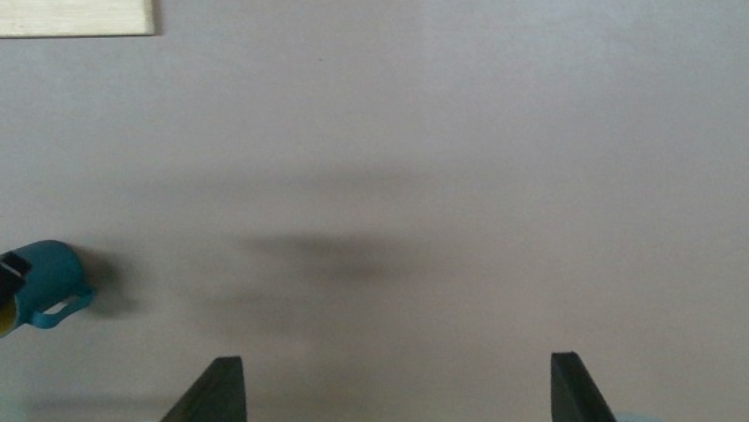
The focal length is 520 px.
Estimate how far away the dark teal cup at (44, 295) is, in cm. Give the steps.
True size ≈ 10.0 cm
Opposite edges: (35, 243), (50, 327)
Size in pixels = √((50 − 35)² + (327 − 243)²) = 85 px
Depth = focal length × true size / size in pixels = 520 × 10.0 / 85 = 61.2 cm
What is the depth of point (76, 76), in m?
0.597
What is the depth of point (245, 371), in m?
0.651
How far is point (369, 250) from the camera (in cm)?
61.3
